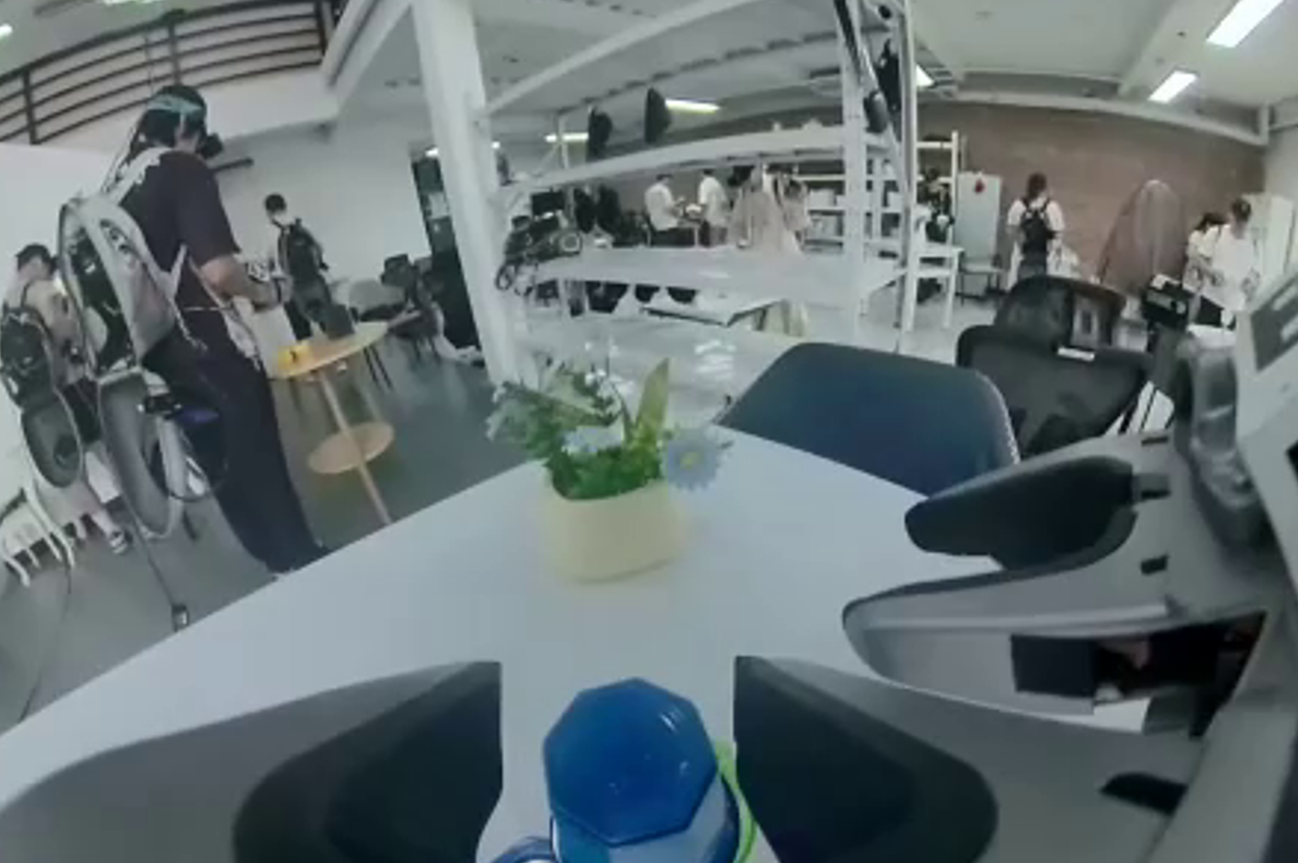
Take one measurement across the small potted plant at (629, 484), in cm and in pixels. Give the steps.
Real size ≈ 17.1 cm
Edges: (578, 371), (663, 560)
Size in pixels = √((663 - 578)² + (560 - 371)²) = 207 px
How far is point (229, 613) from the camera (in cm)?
35.9
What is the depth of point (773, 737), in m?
0.08
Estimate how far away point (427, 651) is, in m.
0.32
